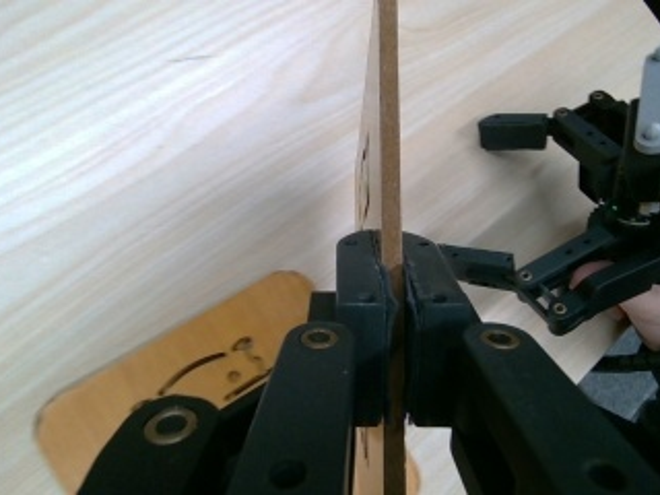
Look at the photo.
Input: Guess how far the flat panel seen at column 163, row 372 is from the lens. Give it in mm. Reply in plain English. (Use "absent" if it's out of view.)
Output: It's 213 mm away.
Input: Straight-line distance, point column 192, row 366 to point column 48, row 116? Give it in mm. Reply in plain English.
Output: About 148 mm apart.
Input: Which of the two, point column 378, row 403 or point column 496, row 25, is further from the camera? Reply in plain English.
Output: Point column 496, row 25 sits farther back.
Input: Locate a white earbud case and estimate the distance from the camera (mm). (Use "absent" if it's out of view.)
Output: absent
